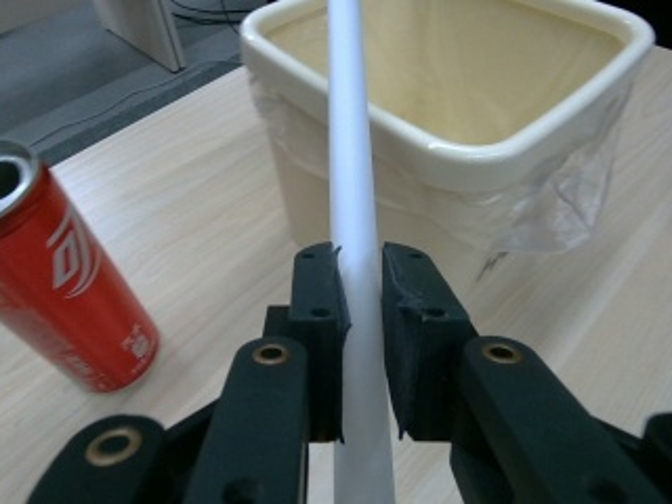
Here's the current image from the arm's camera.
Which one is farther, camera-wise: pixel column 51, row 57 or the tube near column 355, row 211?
The farther one is pixel column 51, row 57.
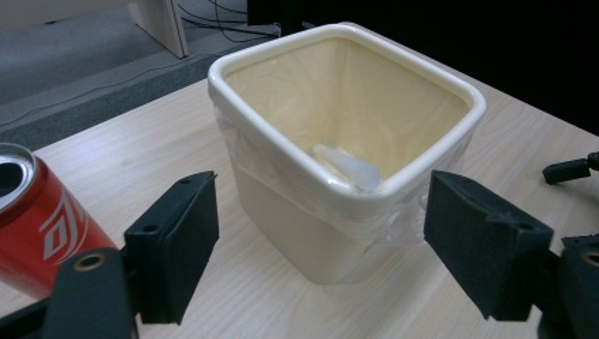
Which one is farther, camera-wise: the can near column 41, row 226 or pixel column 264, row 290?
The farther one is pixel column 264, row 290.
